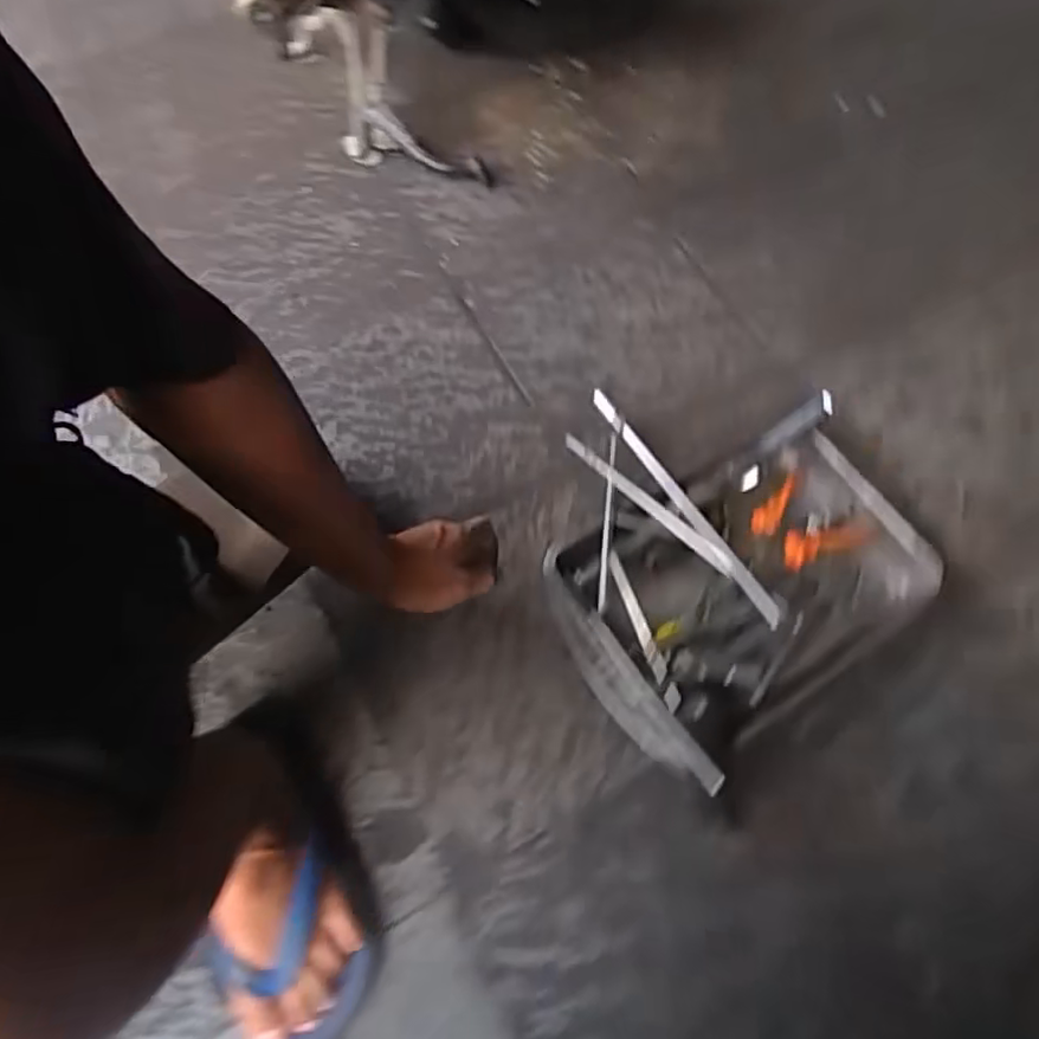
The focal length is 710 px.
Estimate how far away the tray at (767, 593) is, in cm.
69.2
